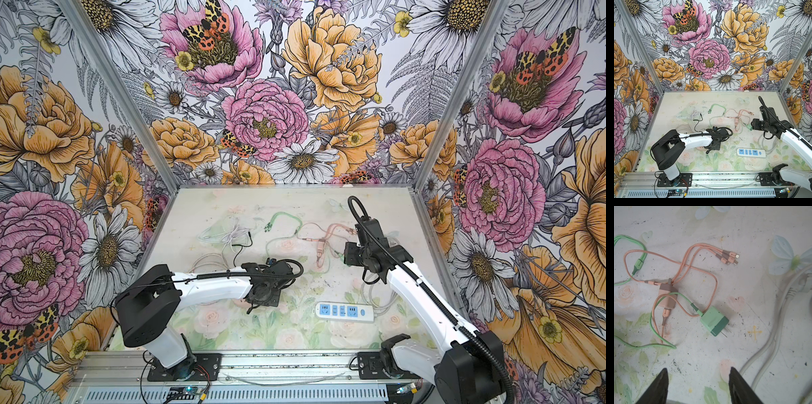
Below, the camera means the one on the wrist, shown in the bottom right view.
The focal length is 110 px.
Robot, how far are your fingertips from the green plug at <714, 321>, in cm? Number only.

12.7

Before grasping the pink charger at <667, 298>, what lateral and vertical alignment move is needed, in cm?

left by 6.1, up by 0.5

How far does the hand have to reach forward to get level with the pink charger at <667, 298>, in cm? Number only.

15.3

